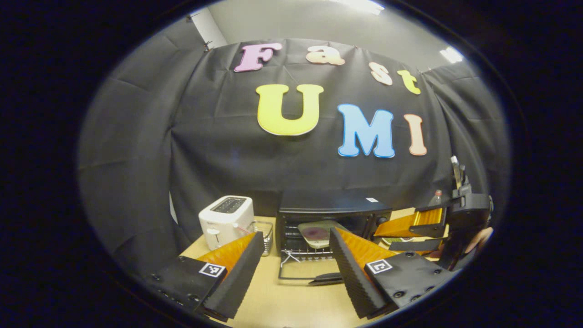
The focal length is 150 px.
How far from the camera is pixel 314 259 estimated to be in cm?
38.3

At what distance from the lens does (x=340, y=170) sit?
2.274 ft

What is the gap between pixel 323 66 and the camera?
694 mm

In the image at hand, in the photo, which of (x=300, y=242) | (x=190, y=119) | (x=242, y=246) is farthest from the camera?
(x=190, y=119)

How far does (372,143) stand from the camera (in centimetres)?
69.2

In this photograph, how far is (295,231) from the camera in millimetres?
492

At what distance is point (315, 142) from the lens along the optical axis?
682 mm

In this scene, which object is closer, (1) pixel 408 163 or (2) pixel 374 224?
(2) pixel 374 224

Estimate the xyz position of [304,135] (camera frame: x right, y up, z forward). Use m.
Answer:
(0.059, 0.172, 0.676)

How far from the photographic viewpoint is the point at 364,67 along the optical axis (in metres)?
0.697

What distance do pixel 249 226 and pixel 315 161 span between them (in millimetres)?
438

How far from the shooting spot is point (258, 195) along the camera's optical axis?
2.278 ft

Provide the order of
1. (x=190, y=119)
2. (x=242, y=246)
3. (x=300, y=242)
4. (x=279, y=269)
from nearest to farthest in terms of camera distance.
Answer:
(x=242, y=246), (x=279, y=269), (x=300, y=242), (x=190, y=119)

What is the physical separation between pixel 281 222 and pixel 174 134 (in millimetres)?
789

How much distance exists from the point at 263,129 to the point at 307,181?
0.351 metres

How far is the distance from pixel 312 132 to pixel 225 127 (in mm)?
435

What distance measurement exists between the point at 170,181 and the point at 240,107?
0.628 metres

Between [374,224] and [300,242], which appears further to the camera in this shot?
[300,242]

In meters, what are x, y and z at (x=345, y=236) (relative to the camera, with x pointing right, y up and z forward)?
(0.052, -0.077, 0.122)

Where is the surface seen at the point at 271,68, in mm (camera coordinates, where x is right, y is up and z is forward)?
(-124, 676, 687)

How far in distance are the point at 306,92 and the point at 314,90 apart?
0.167 ft

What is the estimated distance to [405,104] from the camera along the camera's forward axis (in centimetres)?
69.2

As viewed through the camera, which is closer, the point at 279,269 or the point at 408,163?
the point at 279,269
